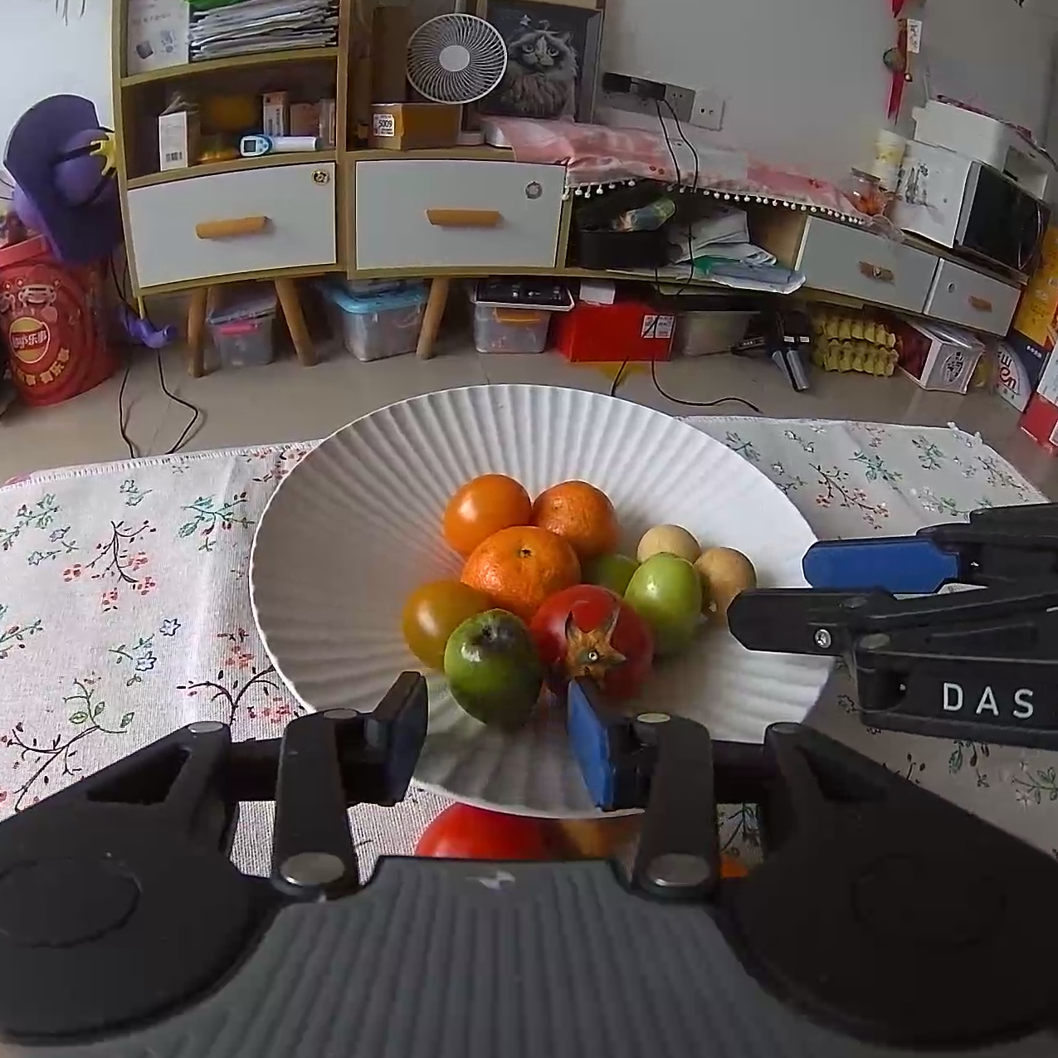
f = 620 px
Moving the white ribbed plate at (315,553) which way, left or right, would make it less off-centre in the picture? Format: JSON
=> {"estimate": "right"}
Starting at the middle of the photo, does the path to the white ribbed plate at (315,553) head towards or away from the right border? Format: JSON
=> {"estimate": "away from"}
